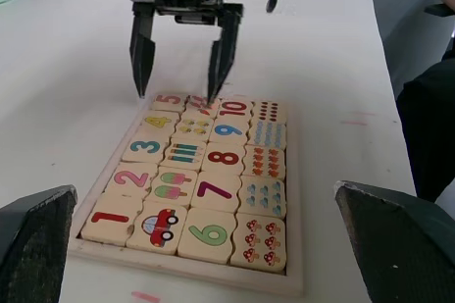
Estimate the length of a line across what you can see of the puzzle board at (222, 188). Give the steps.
True size ≈ 12.9 cm
Endpoints: (106, 167), (299, 202)
Size in pixels = sqrt((299 - 106)^2 + (202 - 167)^2) = 196 px
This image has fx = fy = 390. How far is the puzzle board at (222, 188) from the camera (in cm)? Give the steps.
Distance from the camera = focal length * true size / size in pixels = 390 * 12.9 / 196 = 25.7 cm
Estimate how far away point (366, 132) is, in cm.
30.8
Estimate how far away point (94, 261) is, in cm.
20.6
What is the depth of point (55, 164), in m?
0.276
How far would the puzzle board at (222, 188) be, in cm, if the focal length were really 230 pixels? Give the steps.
Distance from the camera = focal length * true size / size in pixels = 230 * 12.9 / 196 = 15.1 cm
